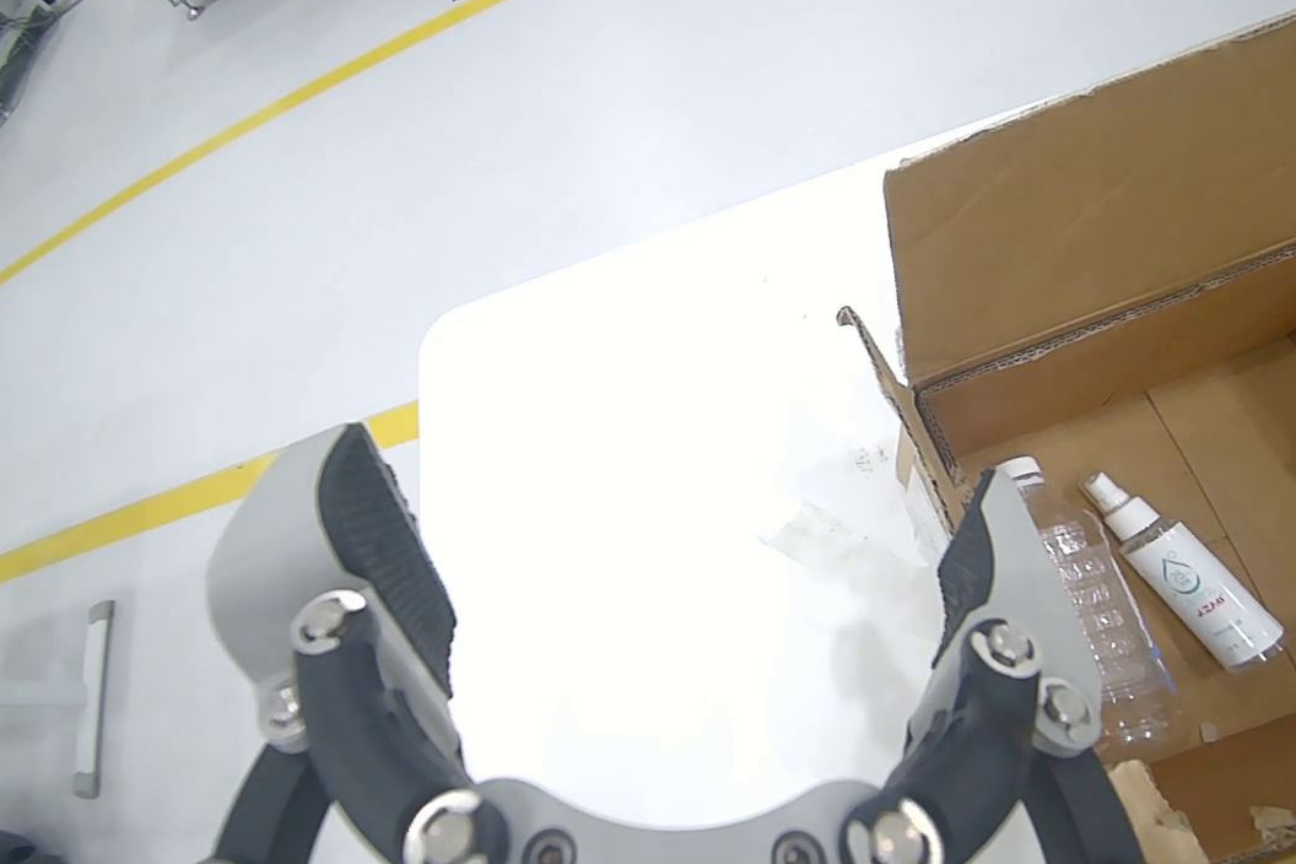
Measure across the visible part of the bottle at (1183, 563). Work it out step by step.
Actual span ~ 3.9 cm
Opposite edges: (1156, 590), (1203, 545)
Span in pixels = sqrt((1203 - 1156)**2 + (590 - 545)**2) = 65 px
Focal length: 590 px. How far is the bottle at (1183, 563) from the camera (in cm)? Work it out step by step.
Distance from the camera = focal length * actual span / span in pixels = 590 * 3.9 / 65 = 35.4 cm
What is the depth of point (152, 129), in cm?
227.2
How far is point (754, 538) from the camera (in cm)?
46.1
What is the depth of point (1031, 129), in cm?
20.7
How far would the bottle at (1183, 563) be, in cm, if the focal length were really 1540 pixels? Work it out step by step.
Distance from the camera = focal length * actual span / span in pixels = 1540 * 3.9 / 65 = 92.4 cm
